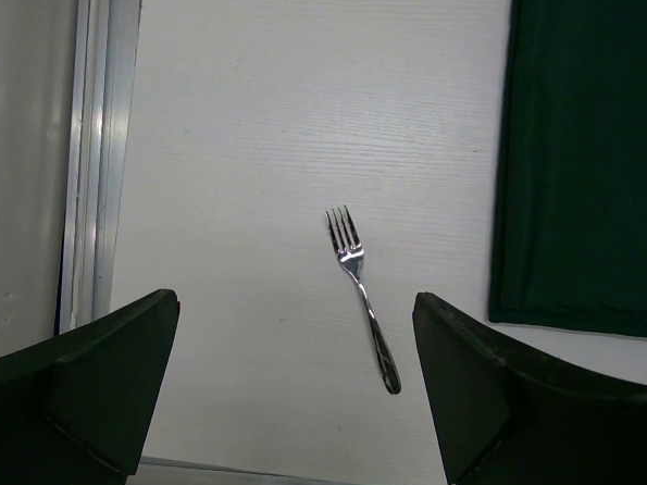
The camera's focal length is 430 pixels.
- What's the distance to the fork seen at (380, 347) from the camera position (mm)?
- 360 millimetres
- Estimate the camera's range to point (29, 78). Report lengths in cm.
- 36.8 centimetres
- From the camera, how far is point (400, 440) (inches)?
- 14.2 inches
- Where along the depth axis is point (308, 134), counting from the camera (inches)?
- 14.6 inches
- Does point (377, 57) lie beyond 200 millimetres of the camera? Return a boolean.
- true
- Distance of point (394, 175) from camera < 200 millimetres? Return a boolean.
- false
